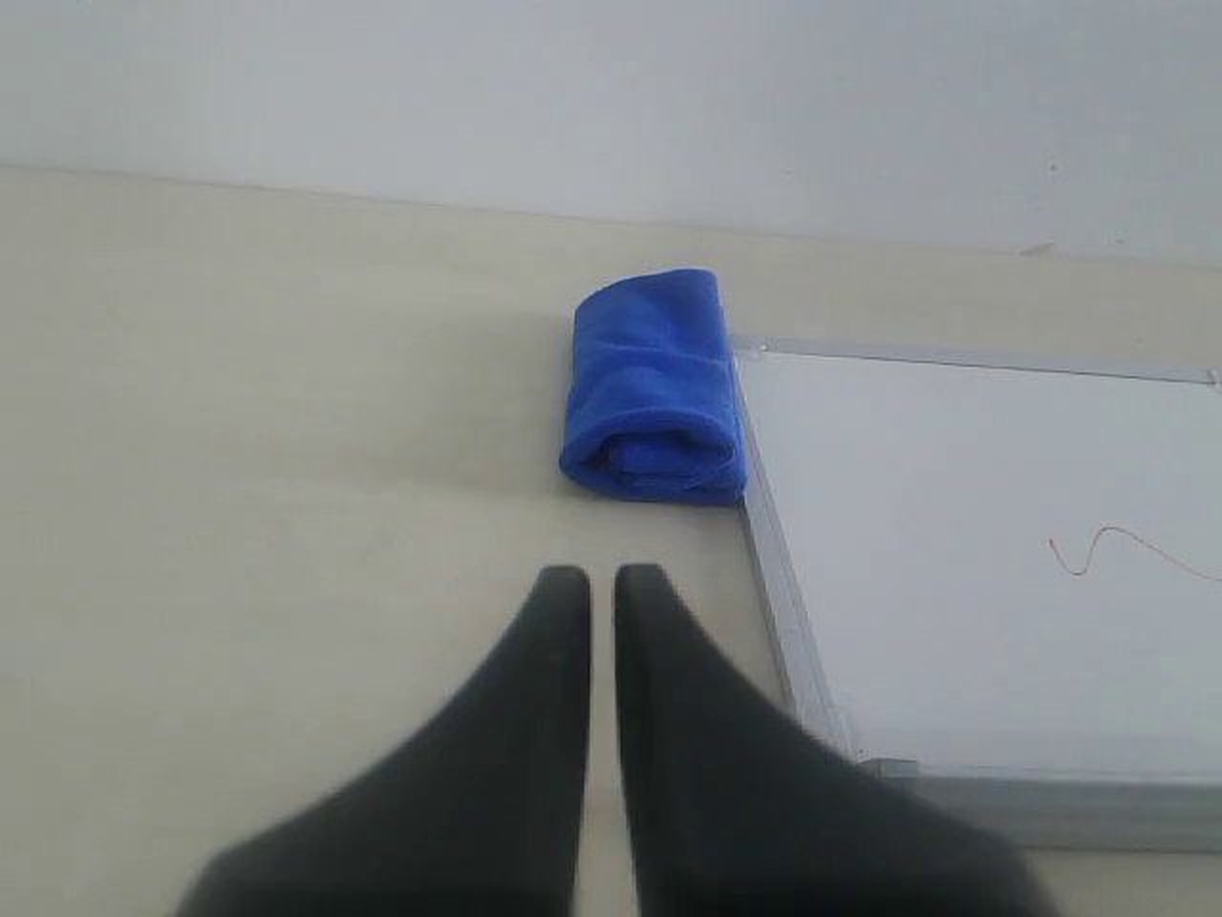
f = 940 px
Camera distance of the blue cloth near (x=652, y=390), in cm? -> 41.5 centimetres
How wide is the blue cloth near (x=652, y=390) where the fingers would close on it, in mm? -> 77 millimetres
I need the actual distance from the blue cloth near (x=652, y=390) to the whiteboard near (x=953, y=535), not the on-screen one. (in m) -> 0.153 metres
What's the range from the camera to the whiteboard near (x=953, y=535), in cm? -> 42.9 centimetres
